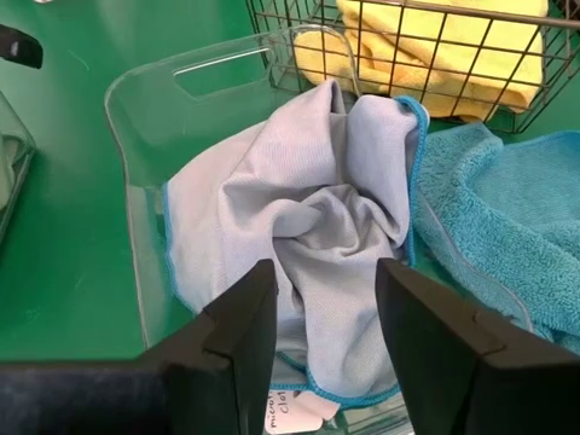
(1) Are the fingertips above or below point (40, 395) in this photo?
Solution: above
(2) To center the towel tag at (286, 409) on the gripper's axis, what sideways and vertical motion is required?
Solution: 1.1 centimeters left, 14.2 centimeters down
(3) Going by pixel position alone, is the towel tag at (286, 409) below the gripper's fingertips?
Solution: yes
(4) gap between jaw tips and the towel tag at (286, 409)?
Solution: 17.0 centimeters
